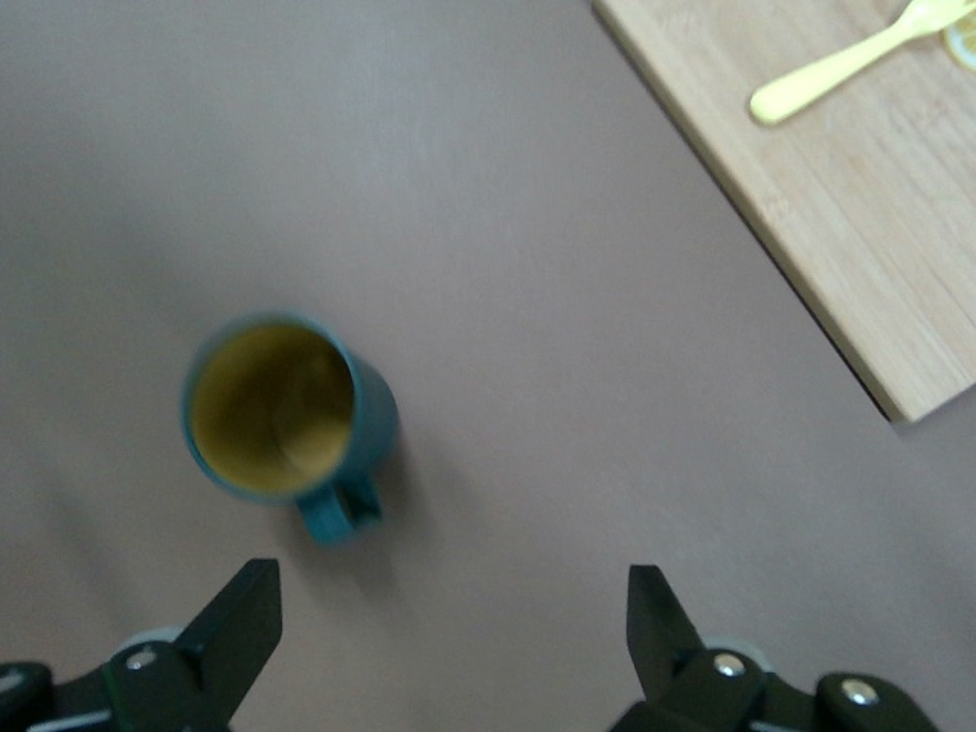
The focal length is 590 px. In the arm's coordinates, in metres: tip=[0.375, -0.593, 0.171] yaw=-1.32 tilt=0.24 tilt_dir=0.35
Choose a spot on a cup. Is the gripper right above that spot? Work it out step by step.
Cup: at (290, 418)
Where the gripper would land: (484, 527)
Offset right in the picture ≈ -0.115 m
Offset up in the picture ≈ 0.066 m
Picture right, in the arm's axes = (cos(yaw), sin(yaw)) = (cos(-1.32), sin(-1.32)) = (0.248, -0.969)
Picture up, in the arm's axes = (-sin(yaw), cos(yaw)) = (0.969, 0.248)
Move = offset right · picture right + offset up · picture up = -0.115 · (0.248, -0.969) + 0.066 · (0.969, 0.248) = (0.035, 0.128) m
Target = tip + move = (0.375, -0.593) + (0.035, 0.128) = (0.410, -0.465) m
Length of the move = √(0.035² + 0.128²) = 0.133 m
Lined up (within 0.02 m)? 0.133 ≥ 0.02, so no
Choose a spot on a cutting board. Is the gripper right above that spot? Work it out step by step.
Cutting board: at (856, 191)
Where the gripper would land: (484, 527)
Offset right in the picture ≈ 0.227 m
Offset up in the picture ≈ 0.192 m
Picture right, in the arm's axes = (cos(yaw), sin(yaw)) = (cos(-1.32), sin(-1.32)) = (0.248, -0.969)
Picture up, in the arm's axes = (-sin(yaw), cos(yaw)) = (0.969, 0.248)
Move = offset right · picture right + offset up · picture up = 0.227 · (0.248, -0.969) + 0.192 · (0.969, 0.248) = (0.242, -0.172) m
Target = tip + move = (0.375, -0.593) + (0.242, -0.172) = (0.617, -0.765) m
Length of the move = √(0.242² + (-0.172)²) = 0.297 m
Lined up (within 0.02 m)? 0.297 ≥ 0.02, so no
